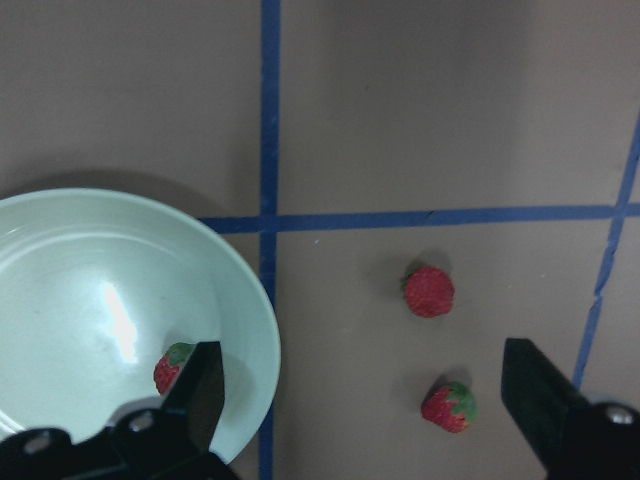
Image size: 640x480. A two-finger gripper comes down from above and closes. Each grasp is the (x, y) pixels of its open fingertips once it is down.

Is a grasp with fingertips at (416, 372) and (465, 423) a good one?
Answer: Yes

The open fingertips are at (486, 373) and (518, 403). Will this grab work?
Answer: No

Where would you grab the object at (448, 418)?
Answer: [[390, 417], [496, 391]]

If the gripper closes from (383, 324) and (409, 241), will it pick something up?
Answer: No

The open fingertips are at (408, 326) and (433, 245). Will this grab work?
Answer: Yes

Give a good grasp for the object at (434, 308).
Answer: [[394, 315], [456, 259]]

